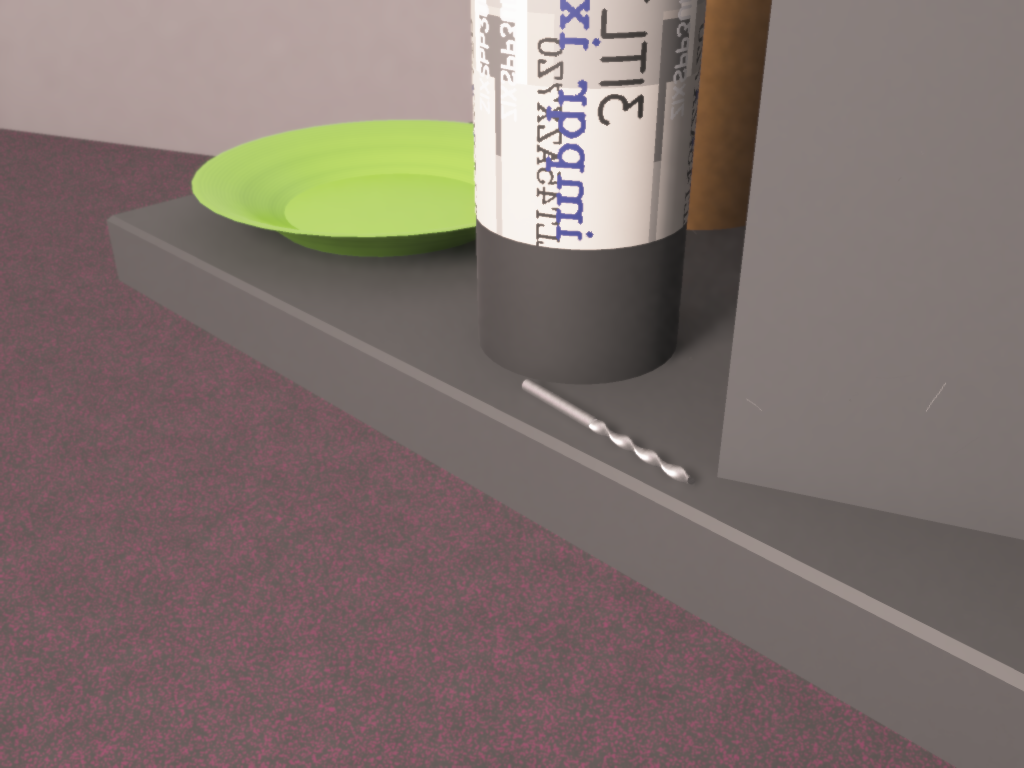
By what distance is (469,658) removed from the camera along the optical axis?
1.49 meters

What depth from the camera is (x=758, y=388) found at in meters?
0.23

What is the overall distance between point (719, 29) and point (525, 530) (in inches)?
57.40

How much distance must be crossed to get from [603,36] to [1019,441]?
12.8 centimetres

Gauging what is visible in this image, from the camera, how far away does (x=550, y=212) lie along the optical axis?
0.26 m

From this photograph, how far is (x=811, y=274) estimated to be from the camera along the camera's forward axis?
210 mm

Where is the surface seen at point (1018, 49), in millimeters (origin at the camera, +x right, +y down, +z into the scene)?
(89, -59, 178)

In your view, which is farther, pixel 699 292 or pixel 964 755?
pixel 699 292

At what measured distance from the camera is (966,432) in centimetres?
21.3

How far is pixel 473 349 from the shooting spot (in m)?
0.30

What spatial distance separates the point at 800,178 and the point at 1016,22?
0.04 meters

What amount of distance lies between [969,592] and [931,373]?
45 mm

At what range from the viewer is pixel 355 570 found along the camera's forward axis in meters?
1.67

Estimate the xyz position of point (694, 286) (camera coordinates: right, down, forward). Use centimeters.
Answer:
(6.1, -3.3, 33.9)

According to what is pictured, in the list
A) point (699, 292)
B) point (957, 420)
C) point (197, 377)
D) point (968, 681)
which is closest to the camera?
point (968, 681)

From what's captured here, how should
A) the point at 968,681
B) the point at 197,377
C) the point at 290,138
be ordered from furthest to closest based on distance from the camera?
the point at 197,377
the point at 290,138
the point at 968,681

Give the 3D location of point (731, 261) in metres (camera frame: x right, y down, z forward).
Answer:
(0.078, -0.043, 0.358)

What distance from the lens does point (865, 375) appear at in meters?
0.22

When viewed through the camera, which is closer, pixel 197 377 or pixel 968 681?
pixel 968 681

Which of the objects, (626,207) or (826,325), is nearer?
(826,325)

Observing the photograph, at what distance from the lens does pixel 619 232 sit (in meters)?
0.26

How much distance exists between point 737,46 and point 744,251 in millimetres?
169

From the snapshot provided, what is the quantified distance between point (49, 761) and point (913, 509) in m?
1.39
